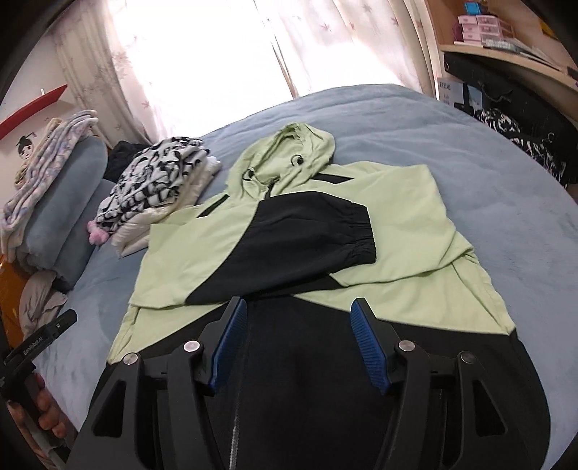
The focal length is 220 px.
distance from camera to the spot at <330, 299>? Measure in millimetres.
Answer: 292 mm
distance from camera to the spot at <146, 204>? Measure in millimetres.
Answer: 554 mm
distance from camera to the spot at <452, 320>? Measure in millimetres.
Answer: 210 mm
